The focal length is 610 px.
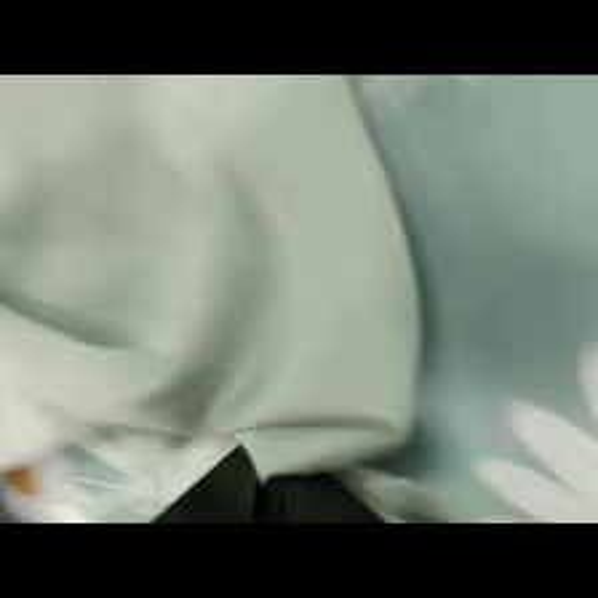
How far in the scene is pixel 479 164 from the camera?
112 millimetres

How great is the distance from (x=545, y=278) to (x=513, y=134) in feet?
0.10

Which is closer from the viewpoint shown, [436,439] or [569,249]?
[569,249]

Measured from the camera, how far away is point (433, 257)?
0.13m

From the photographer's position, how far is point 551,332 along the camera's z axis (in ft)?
0.41

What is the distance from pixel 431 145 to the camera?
0.374 ft

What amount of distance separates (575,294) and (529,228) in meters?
0.02

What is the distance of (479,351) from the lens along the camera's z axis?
0.14 m

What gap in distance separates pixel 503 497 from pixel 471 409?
0.03m

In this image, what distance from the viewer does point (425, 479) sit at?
164 mm

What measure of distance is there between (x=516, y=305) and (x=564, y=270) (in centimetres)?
1.2

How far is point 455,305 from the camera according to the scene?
0.438 ft

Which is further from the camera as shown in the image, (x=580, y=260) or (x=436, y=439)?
(x=436, y=439)

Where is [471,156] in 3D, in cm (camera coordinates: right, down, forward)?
(3.8, -3.2, 11.1)

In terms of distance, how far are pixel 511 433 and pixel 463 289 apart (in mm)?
39

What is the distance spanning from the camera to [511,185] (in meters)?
0.11

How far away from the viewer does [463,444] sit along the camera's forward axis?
0.15 metres

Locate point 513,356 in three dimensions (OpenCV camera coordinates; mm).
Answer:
(55, 5, 133)

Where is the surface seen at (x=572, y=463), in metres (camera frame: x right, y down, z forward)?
(0.071, 0.029, 0.138)

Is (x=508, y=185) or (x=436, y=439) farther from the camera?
(x=436, y=439)

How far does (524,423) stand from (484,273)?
0.127 ft
